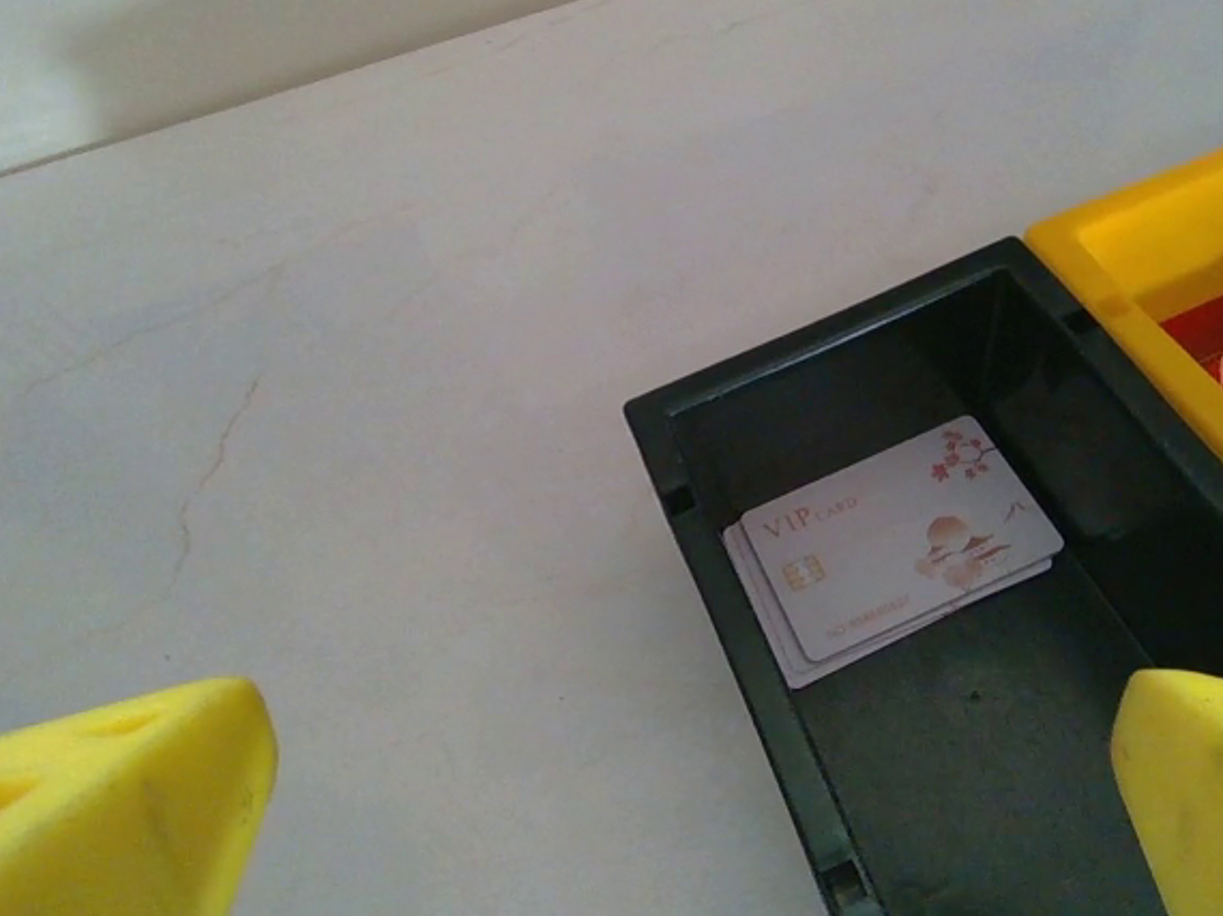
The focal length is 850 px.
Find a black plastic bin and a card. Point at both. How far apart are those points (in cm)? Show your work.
Black plastic bin: pixel (945, 775), depth ~ 23.1 cm
Card: pixel (874, 550), depth ~ 26.3 cm
Gap across the image ~ 5.8 cm
Depth gap = 26.3 - 23.1 = 3.2 cm
Straight-line distance = sqrt(gap across the image**2 + depth gap**2) = sqrt(5.8**2 + 3.2**2) = 6.6 cm
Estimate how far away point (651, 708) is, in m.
0.260
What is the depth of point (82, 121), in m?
0.500
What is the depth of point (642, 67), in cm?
44.2
